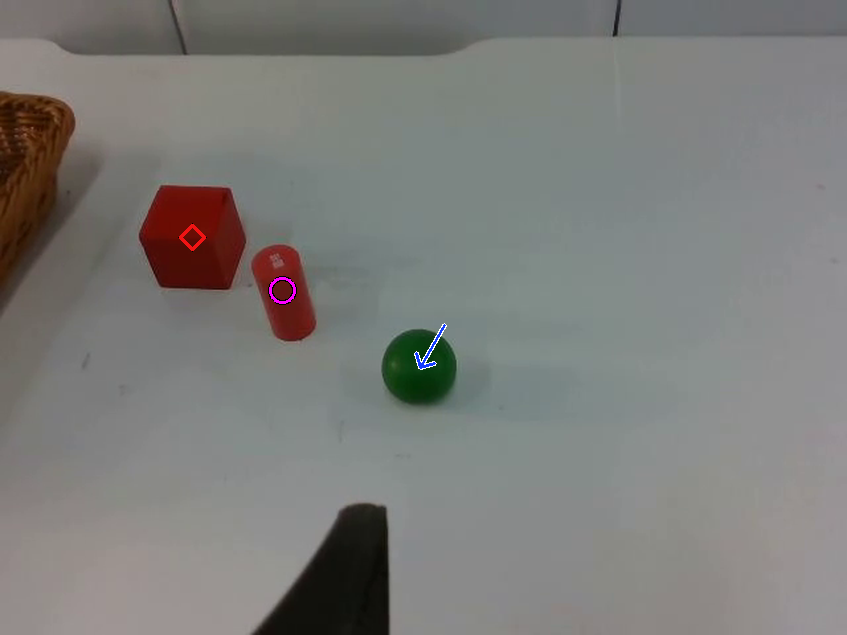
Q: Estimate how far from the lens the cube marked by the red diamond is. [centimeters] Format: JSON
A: {"estimate_cm": 51}
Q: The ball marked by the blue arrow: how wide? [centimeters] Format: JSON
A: {"estimate_cm": 4}
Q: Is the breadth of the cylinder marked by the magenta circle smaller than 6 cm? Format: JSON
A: {"estimate": true}
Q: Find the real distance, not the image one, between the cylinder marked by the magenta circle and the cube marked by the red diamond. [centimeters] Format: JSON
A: {"estimate_cm": 8}
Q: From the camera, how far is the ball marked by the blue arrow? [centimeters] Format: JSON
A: {"estimate_cm": 45}
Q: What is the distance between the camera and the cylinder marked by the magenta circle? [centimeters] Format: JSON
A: {"estimate_cm": 48}
